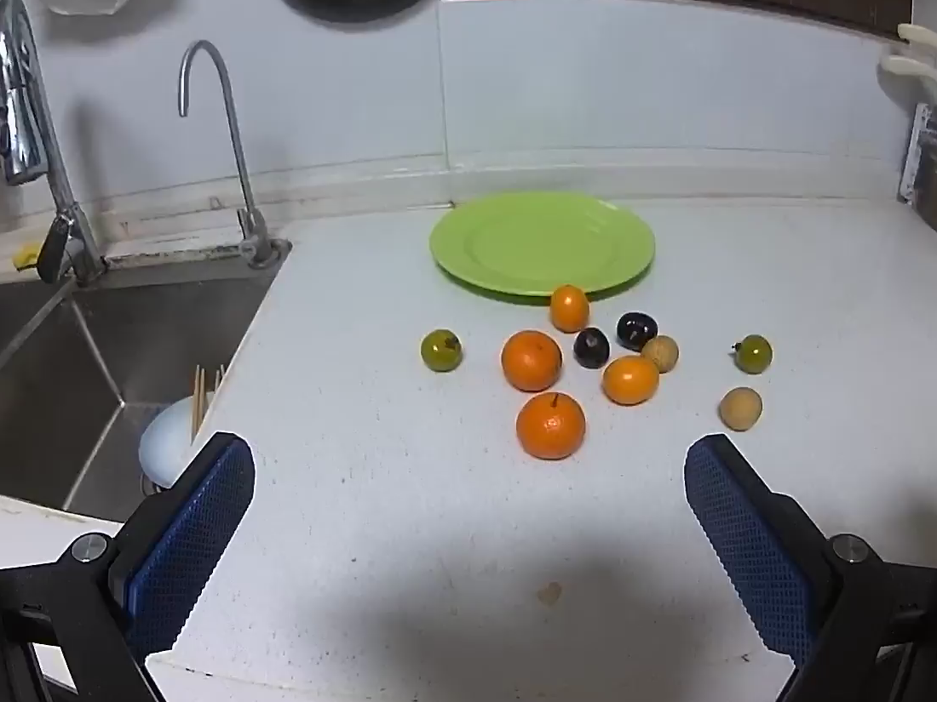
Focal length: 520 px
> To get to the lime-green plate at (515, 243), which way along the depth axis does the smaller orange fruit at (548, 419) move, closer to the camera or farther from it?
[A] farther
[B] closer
[A] farther
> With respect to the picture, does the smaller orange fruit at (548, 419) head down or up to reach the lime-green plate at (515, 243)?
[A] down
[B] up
[B] up
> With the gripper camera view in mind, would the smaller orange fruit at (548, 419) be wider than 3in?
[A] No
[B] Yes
[A] No
